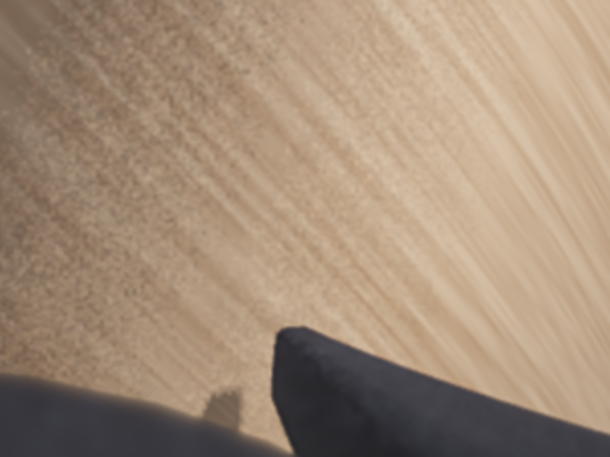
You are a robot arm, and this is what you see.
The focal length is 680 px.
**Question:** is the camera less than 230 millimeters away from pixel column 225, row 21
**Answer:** Yes.

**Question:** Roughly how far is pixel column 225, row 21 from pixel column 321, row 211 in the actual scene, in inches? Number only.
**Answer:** 1.7

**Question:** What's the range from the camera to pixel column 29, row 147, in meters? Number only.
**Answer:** 0.115

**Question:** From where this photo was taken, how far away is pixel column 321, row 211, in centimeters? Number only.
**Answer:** 13.8

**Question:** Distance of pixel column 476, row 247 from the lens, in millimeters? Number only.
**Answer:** 153

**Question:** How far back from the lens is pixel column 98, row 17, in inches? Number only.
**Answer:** 4.5

